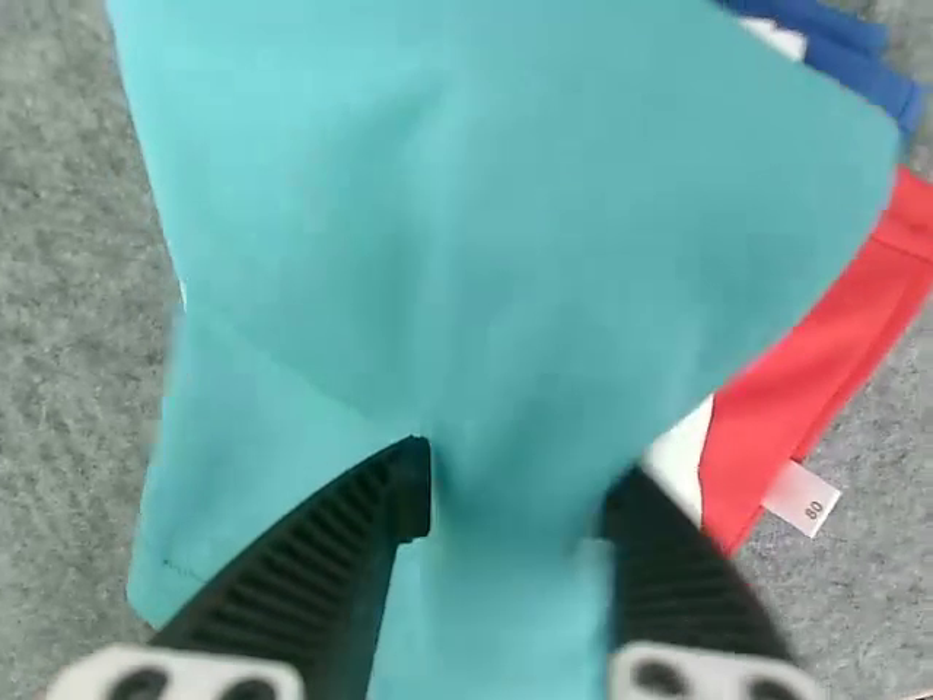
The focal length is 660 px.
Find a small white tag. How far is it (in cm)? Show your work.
Position in the image: (802, 499)
Edges: (786, 522), (816, 475)
Apparent size = √((816 − 786)² + (522 − 475)²) = 56 px
Actual size ≈ 1.6 cm
Depth = focal length × actual size / apparent size = 660 × 1.6 / 56 = 18.9 cm
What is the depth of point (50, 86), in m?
0.174
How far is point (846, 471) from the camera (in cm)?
23.5
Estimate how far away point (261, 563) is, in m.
0.093
